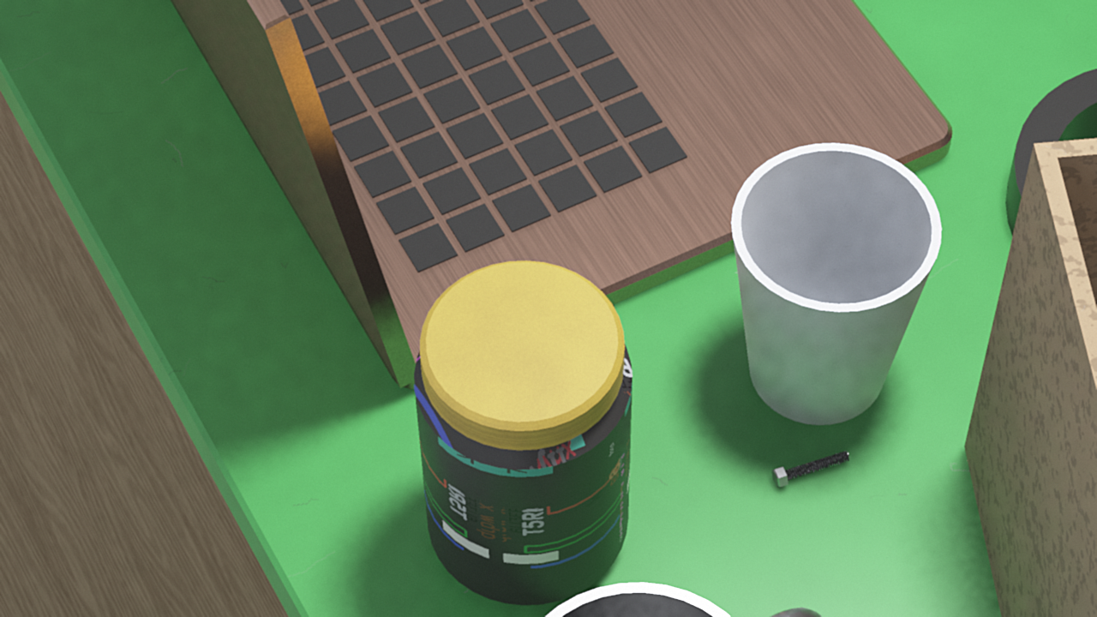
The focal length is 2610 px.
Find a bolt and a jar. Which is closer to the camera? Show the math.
Bolt: at (807, 468), depth: about 89.9 cm
Jar: at (524, 431), depth: about 78.4 cm
Comparison: 78.4 < 89.9
Closer: jar
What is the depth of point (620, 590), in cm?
75.5
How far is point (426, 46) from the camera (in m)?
0.999
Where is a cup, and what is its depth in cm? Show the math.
Pixel: (830, 254)
Edge pixels: (741, 294), (929, 270)
Apparent size = sqrt((929 - 741)^2 + (294 - 270)^2) = 190 px
Physical size: about 6.3 cm
Depth = focal length * physical size / apparent size = 2610 * 6.3 / 190 = 86.5 cm
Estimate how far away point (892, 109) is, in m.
0.979
